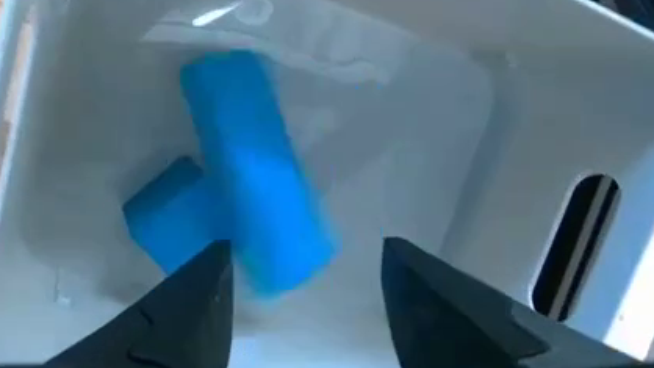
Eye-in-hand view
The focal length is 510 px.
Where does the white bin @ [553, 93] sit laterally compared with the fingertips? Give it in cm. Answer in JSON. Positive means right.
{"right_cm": 10.3}
